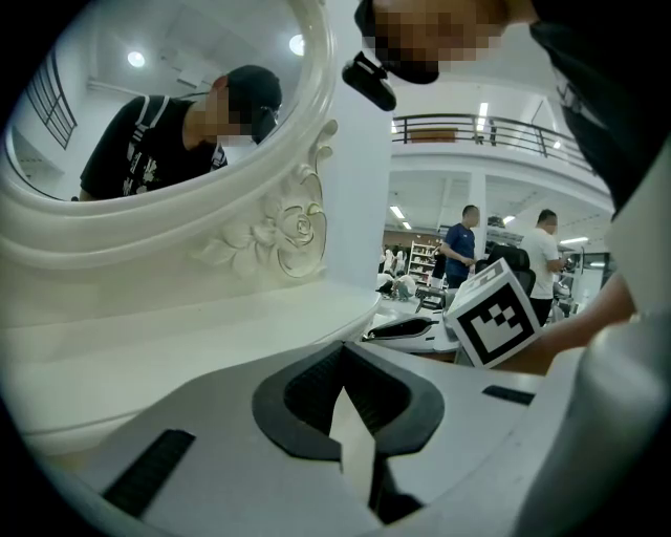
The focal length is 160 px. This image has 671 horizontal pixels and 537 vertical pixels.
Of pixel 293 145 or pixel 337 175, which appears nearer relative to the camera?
pixel 293 145

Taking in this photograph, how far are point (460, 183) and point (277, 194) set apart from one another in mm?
3274

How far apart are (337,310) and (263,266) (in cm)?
11.5

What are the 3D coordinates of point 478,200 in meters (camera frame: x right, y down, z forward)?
(2.001, -0.967, 1.702)

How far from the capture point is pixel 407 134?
2212mm

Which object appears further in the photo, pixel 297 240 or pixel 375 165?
pixel 375 165

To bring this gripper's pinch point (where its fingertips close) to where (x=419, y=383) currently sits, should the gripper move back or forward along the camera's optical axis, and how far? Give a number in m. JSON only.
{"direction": "back", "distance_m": 0.057}

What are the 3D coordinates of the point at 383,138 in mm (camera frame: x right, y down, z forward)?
(200, -574, 568)

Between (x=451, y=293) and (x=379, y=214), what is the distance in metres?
0.571

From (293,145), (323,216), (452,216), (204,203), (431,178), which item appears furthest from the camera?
(452,216)

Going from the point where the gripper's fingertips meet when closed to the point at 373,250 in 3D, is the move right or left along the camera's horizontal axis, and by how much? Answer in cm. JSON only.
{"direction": "right", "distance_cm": 15.0}

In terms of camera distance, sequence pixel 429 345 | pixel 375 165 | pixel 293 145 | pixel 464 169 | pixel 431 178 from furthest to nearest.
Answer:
pixel 431 178, pixel 464 169, pixel 375 165, pixel 293 145, pixel 429 345

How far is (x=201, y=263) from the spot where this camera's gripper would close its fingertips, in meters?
0.164

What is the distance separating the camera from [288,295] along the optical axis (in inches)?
8.76

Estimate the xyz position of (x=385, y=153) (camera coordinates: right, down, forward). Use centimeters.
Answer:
(22.3, -54.0, 62.9)

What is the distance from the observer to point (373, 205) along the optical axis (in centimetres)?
58.0

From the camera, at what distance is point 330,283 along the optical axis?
0.312 meters

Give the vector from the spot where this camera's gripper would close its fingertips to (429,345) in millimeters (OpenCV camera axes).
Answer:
(88, 27, 33)

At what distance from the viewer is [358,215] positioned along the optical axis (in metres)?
0.460

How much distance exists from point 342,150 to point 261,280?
1.062 ft

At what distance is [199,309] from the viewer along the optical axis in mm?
136

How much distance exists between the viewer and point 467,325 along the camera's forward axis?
10.6 centimetres

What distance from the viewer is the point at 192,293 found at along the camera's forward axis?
13.3cm

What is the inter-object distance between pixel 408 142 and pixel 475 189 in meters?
1.430

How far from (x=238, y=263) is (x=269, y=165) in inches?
4.94

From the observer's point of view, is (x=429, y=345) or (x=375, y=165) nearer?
(x=429, y=345)

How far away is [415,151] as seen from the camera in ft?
6.656
